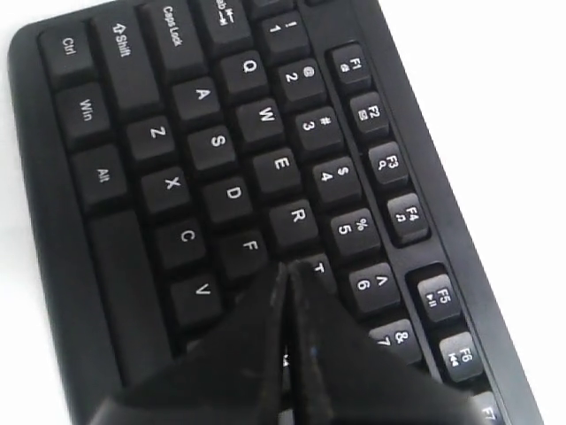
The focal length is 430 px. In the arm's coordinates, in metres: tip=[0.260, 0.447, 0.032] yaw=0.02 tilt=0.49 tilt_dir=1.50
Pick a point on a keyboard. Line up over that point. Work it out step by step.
Keyboard: at (207, 141)
Going straight down, the gripper lands at: (282, 306)
Error right in the image ≈ -0.027 m
Error up in the image ≈ 0.056 m
Image right, in the arm's axes = (cos(yaw), sin(yaw)) = (cos(0.02), sin(0.02)) = (1.000, 0.020)
Image up, in the arm's axes = (-sin(yaw), cos(yaw)) = (-0.020, 1.000)
Move = error right × image right + error up × image up = -0.027 × (1.000, 0.020) + 0.056 × (-0.020, 1.000) = (-0.028, 0.055) m
New position = tip + move = (0.260, 0.447) + (-0.028, 0.055) = (0.232, 0.502) m
Distance to move = √((-0.028)² + 0.055²) = 0.062 m
Lined up to begin with (within 0.02 m)? 0.062 ≥ 0.02, so no
